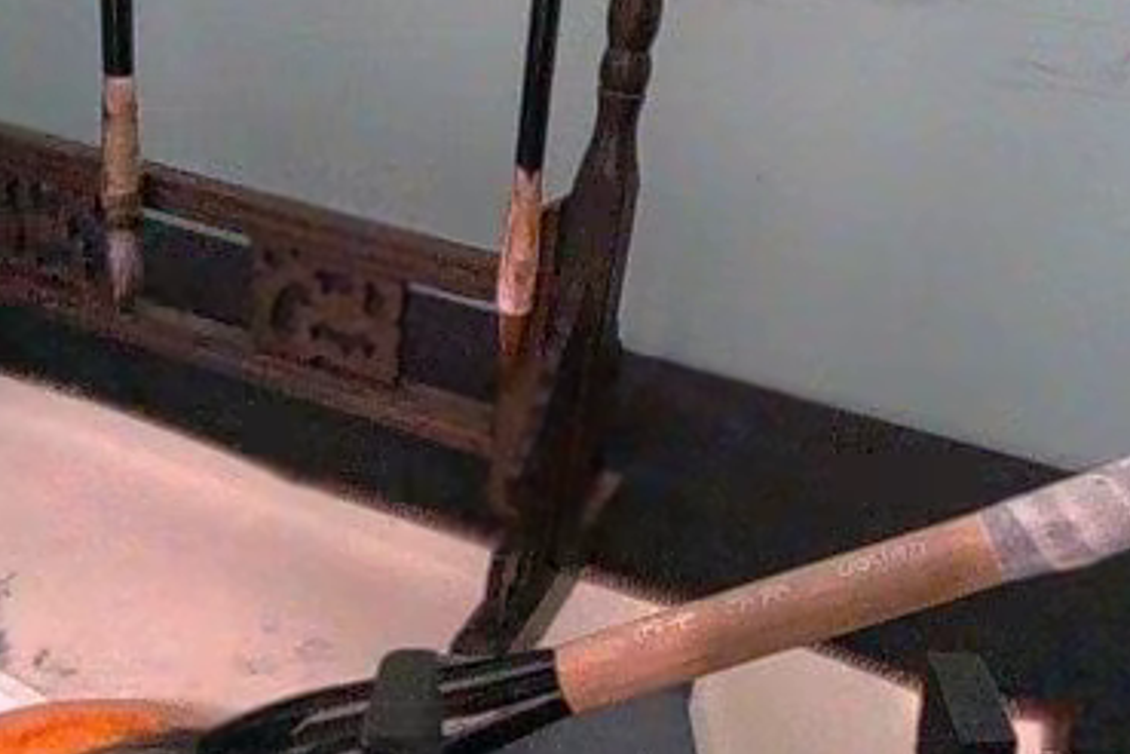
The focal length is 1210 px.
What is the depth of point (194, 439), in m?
0.406
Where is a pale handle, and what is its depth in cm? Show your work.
Pixel: (1085, 519)
Endpoints: (858, 549), (881, 619)
Size in pixels = √((881 − 858)² + (619 − 549)²) = 74 px
Real size ≈ 1.3 cm
Distance from the camera = focal length × real size ÷ size in pixels = 1210 × 1.3 ÷ 74 = 21.3 cm
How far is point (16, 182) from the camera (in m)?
0.360
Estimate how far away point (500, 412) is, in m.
0.319
